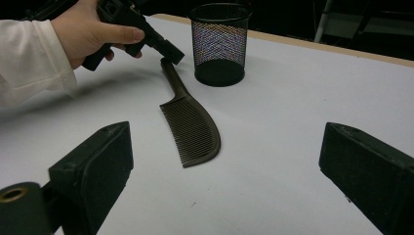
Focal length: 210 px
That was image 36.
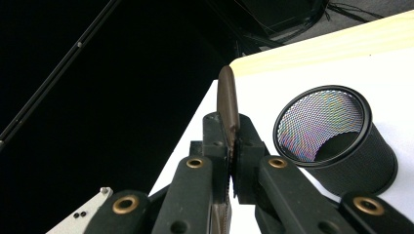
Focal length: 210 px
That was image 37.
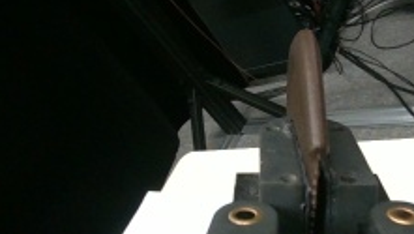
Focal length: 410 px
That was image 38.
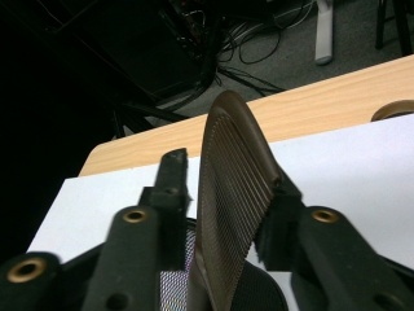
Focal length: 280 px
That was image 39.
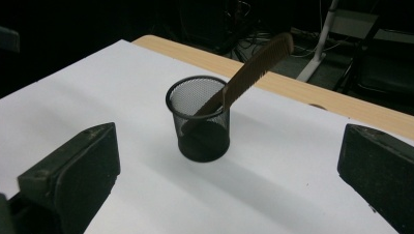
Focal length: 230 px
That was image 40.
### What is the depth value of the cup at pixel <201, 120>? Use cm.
Approximately 27.0cm.

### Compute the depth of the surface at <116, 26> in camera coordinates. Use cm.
That's 145.3cm.

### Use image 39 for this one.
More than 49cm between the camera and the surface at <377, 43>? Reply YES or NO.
YES

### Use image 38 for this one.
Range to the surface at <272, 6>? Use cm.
Roughly 157.7cm.

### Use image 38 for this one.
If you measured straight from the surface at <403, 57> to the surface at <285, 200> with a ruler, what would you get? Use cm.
About 161.3cm.

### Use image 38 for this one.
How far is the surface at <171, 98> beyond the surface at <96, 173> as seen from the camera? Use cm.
26.1cm more distance.

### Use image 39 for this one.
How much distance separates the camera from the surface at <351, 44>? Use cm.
It's 125.5cm away.

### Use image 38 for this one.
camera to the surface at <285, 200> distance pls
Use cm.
Close to 8.1cm.

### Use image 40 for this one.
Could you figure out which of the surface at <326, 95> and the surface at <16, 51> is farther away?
It would be the surface at <326, 95>.

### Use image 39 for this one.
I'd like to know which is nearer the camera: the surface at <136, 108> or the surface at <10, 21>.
The surface at <10, 21> is closer.

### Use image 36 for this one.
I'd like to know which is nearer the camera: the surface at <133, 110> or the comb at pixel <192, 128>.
The comb at pixel <192, 128>, I think.

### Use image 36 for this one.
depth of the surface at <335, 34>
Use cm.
Depth: 147.5cm.

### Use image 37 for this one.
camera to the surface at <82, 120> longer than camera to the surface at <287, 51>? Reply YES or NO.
YES

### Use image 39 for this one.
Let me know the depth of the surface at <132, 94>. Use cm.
151.6cm or so.

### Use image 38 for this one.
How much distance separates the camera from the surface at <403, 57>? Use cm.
Estimated at 148.9cm.

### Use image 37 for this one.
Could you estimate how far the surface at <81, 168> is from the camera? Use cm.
Its depth is about 107.8cm.

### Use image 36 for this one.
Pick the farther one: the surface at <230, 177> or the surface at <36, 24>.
That's the surface at <36, 24>.

